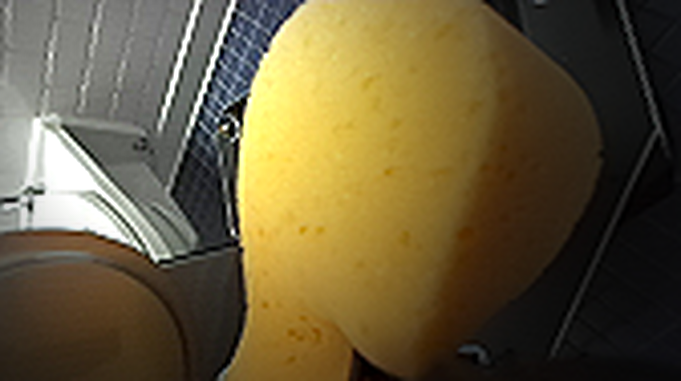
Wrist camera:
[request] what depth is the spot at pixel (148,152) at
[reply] 1071 mm
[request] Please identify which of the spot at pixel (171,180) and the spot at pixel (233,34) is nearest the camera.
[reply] the spot at pixel (233,34)
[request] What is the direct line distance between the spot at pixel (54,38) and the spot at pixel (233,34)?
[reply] 430 mm
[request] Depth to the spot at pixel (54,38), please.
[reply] 769 mm
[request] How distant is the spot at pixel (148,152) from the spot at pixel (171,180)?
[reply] 226 mm
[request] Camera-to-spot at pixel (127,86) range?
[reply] 943 mm
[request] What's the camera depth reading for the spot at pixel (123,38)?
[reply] 863 mm
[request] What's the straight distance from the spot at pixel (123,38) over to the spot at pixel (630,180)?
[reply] 1025 mm
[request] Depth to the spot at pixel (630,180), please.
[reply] 353 mm
